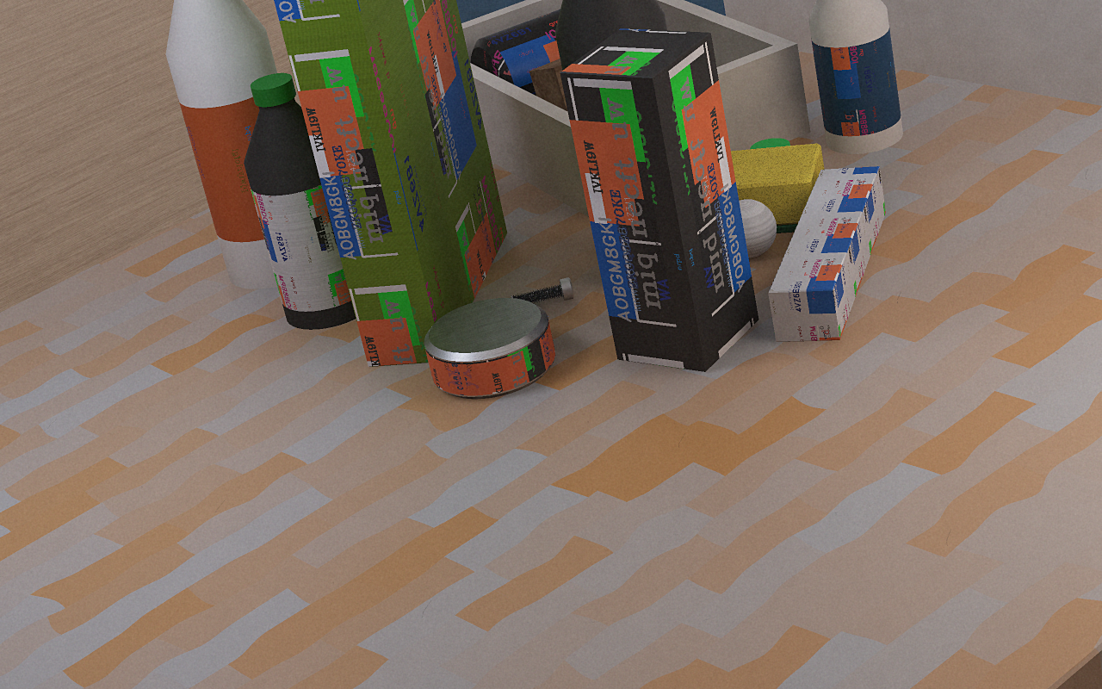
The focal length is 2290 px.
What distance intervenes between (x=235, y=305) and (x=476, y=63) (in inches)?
13.50

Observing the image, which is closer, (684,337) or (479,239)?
(684,337)

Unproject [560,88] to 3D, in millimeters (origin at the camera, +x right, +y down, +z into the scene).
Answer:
(8, -203, 1810)

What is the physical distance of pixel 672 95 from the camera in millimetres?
1416

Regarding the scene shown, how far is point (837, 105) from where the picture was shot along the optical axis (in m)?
1.738

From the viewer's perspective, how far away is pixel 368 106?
1489 millimetres

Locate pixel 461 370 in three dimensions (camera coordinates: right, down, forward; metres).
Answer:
(-0.059, 0.017, 1.504)

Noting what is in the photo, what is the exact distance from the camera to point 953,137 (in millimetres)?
1744

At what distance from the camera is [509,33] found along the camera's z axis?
75.27 inches

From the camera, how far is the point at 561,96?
181.2 cm

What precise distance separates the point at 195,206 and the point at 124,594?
9.604 ft

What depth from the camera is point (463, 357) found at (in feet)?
4.922

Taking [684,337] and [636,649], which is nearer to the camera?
[636,649]

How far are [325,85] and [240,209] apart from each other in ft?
0.809

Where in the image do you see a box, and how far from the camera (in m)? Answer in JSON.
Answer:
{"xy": [827, 255], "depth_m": 1.520}

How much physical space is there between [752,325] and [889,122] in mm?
291

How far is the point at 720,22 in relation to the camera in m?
1.845

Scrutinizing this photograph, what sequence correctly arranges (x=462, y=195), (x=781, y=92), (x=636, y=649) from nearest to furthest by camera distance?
(x=636, y=649) → (x=462, y=195) → (x=781, y=92)
